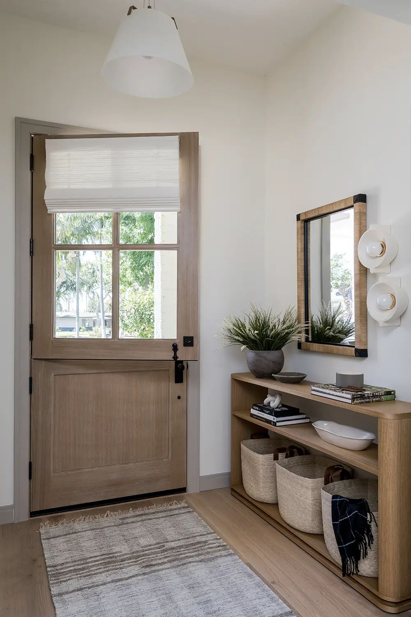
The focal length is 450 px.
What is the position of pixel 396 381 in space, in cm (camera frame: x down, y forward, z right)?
(35, 221, 93)

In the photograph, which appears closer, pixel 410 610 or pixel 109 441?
pixel 410 610

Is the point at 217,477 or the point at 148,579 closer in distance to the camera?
the point at 148,579

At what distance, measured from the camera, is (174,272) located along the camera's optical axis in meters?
2.86

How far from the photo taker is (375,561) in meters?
1.96

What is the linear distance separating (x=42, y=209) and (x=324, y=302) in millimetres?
1784

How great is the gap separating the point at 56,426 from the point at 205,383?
100 cm

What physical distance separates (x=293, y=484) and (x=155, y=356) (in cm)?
108

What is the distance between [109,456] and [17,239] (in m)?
1.47

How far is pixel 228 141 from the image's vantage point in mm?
3225

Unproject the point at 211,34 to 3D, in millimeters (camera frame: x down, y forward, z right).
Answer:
(-1740, 2893, 38)

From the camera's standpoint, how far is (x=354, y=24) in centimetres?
250

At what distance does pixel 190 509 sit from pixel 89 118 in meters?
2.54

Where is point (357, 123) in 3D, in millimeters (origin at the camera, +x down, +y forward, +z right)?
(-1006, 2471, 827)

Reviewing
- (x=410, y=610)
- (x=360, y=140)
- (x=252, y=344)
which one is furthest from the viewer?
(x=252, y=344)

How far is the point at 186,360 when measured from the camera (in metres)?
2.97

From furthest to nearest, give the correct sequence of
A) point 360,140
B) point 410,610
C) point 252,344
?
point 252,344 → point 360,140 → point 410,610

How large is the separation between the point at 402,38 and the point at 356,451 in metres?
1.97

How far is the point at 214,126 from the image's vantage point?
10.4 ft

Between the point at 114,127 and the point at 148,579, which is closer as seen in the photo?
the point at 148,579

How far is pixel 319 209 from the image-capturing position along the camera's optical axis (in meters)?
2.73

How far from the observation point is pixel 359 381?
2223 millimetres

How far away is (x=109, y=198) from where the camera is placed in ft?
9.09
